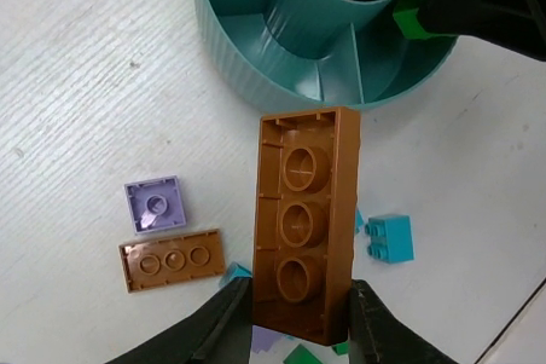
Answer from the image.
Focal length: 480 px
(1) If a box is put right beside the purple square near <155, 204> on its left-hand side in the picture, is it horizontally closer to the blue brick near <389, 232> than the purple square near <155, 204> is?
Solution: no
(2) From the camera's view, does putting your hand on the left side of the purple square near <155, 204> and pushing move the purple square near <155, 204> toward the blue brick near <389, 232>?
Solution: yes
